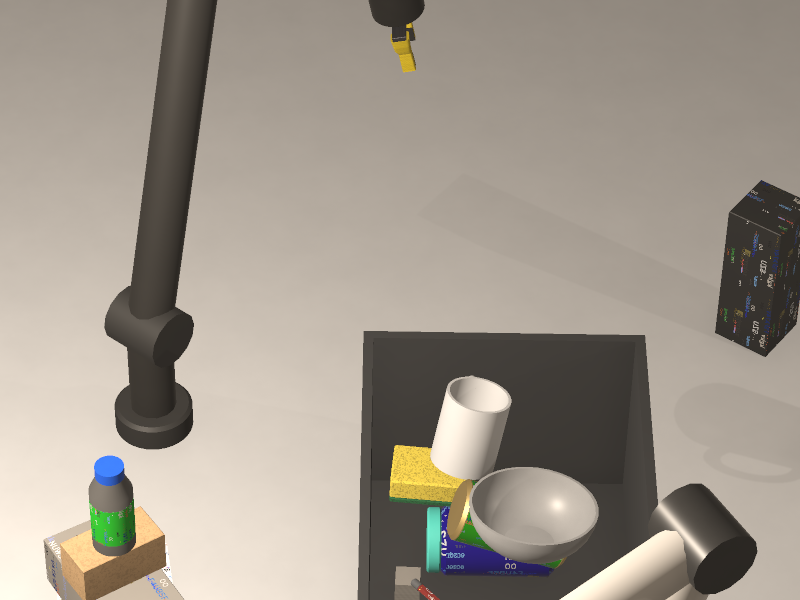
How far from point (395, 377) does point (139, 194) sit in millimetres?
601

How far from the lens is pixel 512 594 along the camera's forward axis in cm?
328.0

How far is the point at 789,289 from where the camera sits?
353.2 centimetres

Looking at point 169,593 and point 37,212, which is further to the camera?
point 37,212

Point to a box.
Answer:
(761, 270)

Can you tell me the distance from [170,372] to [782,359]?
71.8cm

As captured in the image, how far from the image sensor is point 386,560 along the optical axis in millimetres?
3314

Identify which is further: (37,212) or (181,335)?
(37,212)

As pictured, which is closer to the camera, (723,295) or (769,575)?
(769,575)

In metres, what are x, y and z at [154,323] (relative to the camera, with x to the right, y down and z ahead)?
(-0.266, 0.025, 3.324)

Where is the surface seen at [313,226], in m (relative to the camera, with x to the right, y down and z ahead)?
(-0.105, -0.089, 3.721)

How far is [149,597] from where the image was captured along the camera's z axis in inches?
124.08

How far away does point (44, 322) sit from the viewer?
3588 millimetres

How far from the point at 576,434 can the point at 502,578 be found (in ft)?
0.60

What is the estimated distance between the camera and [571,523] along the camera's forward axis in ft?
10.35

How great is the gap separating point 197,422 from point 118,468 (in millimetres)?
408

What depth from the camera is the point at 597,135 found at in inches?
151.87

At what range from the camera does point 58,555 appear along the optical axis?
3.19 m
